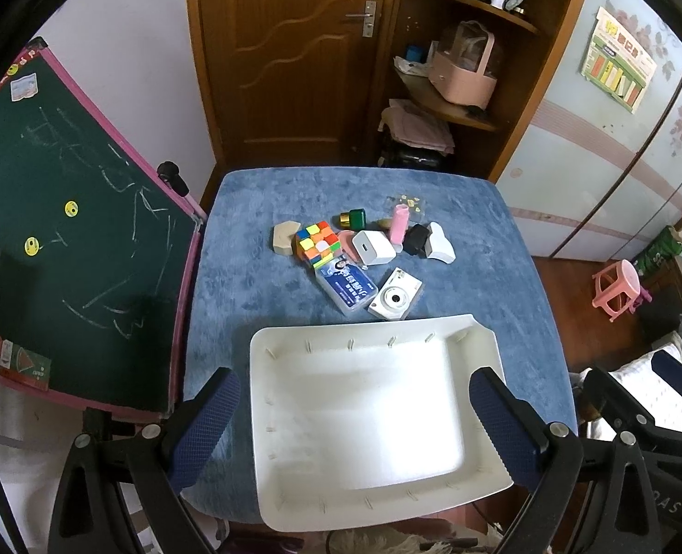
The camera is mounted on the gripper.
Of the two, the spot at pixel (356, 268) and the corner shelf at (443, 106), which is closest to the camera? spot at pixel (356, 268)
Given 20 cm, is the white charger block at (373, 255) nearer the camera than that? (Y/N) N
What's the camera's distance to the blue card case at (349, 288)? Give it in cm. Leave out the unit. 42
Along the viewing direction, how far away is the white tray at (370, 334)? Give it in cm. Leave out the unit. 37
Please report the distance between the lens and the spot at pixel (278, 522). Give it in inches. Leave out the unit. 9
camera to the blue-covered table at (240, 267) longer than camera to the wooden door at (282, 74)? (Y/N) N
